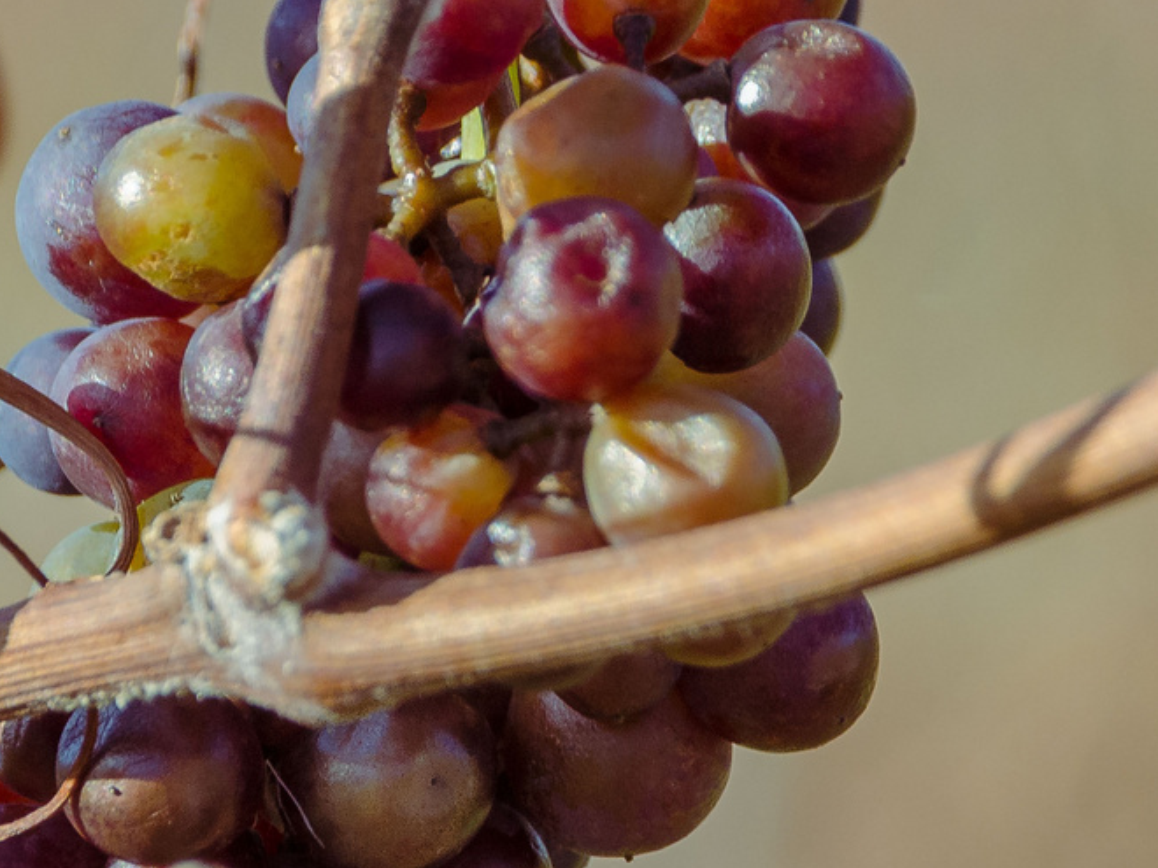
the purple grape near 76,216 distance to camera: 17.1 cm
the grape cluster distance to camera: 15.1 cm
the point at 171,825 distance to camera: 15.3 cm
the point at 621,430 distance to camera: 14.7 cm
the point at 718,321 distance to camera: 15.7 cm
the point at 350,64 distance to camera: 14.4 cm
